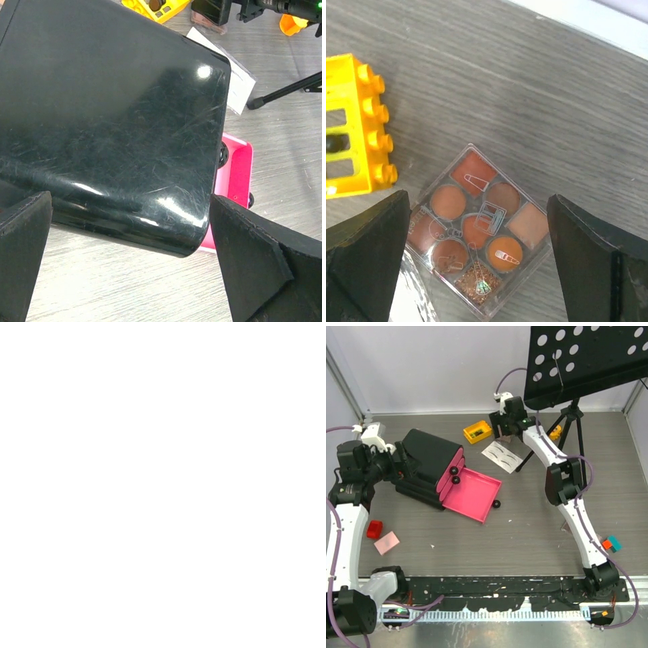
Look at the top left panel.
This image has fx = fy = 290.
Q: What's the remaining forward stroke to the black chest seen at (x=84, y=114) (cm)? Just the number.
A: 7.3
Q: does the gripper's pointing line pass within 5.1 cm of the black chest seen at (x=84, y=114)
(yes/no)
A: Yes.
